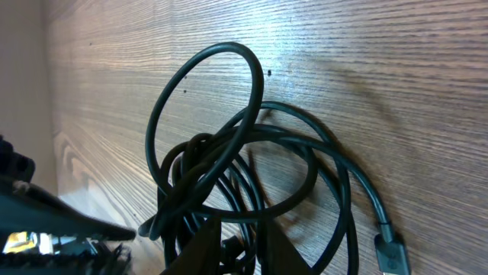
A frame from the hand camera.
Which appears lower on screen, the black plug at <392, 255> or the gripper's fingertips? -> the black plug at <392, 255>
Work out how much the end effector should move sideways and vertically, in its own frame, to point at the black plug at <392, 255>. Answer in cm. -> right 8.4 cm and down 4.5 cm
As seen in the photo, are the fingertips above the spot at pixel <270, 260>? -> yes
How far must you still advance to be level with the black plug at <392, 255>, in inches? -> 1.0 in
